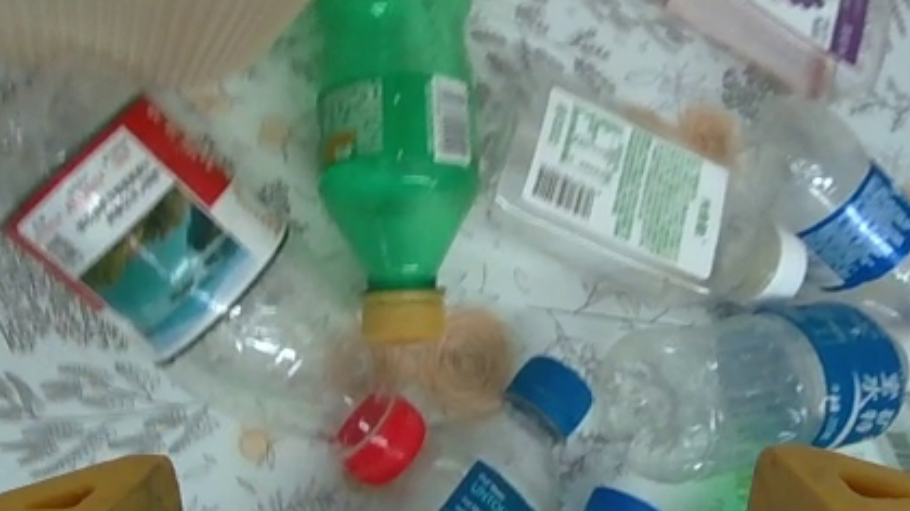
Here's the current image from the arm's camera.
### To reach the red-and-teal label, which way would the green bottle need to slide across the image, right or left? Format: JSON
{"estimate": "left"}

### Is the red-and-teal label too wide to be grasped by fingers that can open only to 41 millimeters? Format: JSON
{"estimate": true}

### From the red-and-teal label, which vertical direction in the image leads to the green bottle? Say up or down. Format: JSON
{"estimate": "up"}

